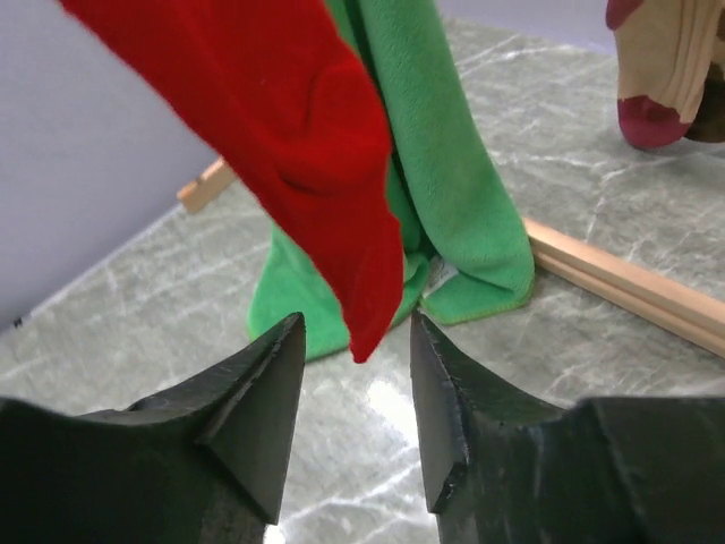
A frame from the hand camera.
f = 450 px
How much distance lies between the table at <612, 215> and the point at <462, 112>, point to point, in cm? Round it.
18 cm

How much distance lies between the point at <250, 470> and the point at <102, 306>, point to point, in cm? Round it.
41 cm

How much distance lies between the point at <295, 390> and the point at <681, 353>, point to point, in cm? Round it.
26 cm

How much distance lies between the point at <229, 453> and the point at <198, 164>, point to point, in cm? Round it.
50 cm

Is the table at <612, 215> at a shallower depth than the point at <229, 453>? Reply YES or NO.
NO

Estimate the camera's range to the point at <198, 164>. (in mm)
517 mm

